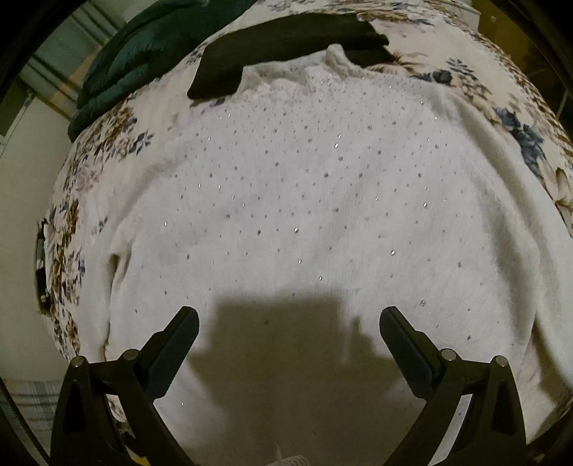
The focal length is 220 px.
[request] From the spot at pixel (212, 112), how far is the white knit sweater located at (304, 201)? (Unit: centimetres)
[reply] around 20.9 centimeters
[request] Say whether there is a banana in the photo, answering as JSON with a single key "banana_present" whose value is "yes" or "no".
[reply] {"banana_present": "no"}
[request] which one closer to camera, the spot at pixel (412, 382) or the white knit sweater located at (304, 201)?
[reply] the spot at pixel (412, 382)
[request] How far away from the viewer does the spot at pixel (439, 207) sit? (Unit: centimetres)
[reply] around 14.7 centimeters
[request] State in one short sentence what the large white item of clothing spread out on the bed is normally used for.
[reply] It is normally worn on the upper body.
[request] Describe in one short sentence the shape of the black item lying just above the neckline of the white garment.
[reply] It is a flat, roughly rectangular shape.
